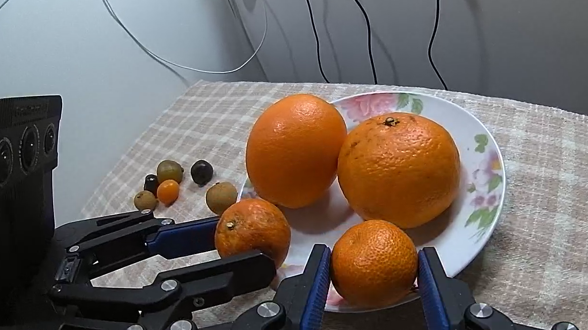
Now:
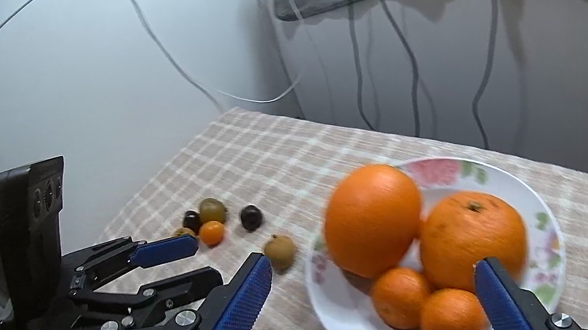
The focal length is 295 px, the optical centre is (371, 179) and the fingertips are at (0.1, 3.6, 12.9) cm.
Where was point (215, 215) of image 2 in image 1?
[171, 175]
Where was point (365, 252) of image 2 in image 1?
[287, 181]
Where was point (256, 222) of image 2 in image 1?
[206, 176]
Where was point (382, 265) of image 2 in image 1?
[306, 194]
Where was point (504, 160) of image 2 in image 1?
[452, 96]
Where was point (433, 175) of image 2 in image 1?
[367, 110]
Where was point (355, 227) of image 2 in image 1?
[272, 154]
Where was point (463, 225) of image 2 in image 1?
[376, 139]
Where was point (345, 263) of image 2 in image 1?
[267, 194]
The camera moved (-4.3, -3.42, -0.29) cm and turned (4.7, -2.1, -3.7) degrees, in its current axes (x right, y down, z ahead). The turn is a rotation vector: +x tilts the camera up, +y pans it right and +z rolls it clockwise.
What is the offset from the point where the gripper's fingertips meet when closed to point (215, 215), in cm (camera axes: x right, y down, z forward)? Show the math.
Match in image 1: (171, 175)
Lens distortion: too large to triangulate
Depth: about 28.2 cm
Right of the camera: about -16.7 cm
Down from the camera: about 3.9 cm
From the fingertips = (right, down, depth) - fingertips = (-16.7, 3.9, 28.2) - (0.1, 3.6, 12.9) = (-16.8, 0.3, 15.3) cm
Between the fingers? no
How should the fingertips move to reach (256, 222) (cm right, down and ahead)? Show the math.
Match in image 1: (206, 176)
Lens distortion: too large to triangulate
Depth: about 27.4 cm
Right of the camera: about -11.3 cm
Down from the camera: about 4.3 cm
From the fingertips = (right, down, depth) - fingertips = (-11.3, 4.3, 27.4) - (0.1, 3.6, 12.9) = (-11.4, 0.7, 14.5) cm
Between the fingers? no
